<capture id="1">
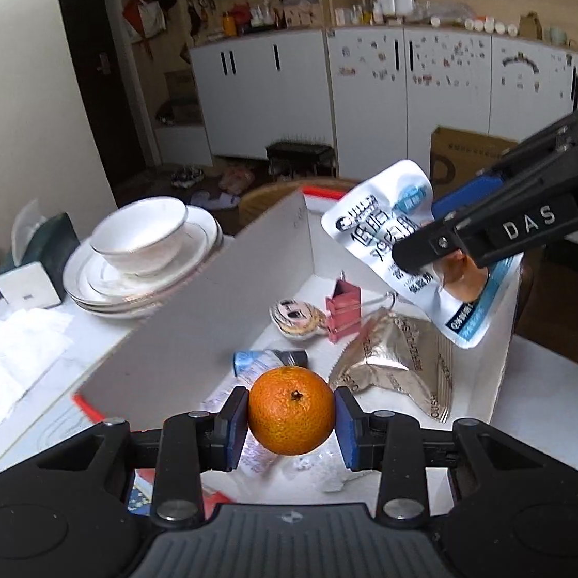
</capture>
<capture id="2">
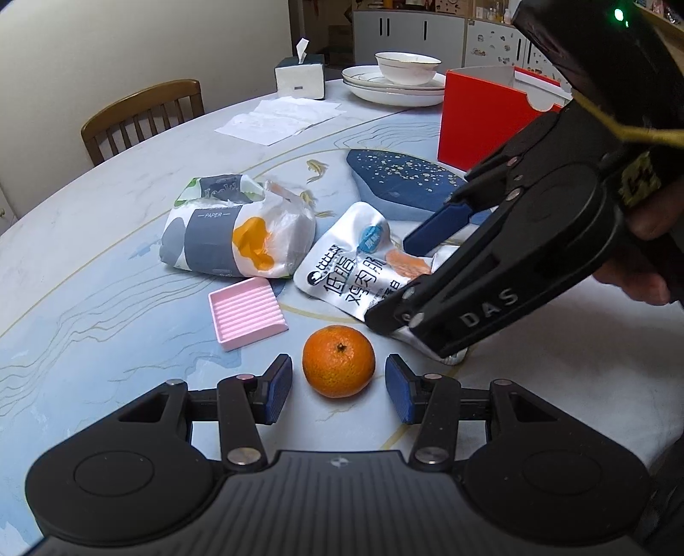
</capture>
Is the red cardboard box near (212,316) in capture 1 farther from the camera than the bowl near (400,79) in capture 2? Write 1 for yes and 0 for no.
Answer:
0
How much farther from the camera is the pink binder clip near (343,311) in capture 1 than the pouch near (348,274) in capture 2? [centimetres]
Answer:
14.2 centimeters
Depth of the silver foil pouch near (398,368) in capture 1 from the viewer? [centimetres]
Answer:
28.5 centimeters
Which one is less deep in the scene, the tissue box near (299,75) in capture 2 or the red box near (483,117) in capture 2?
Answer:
the red box
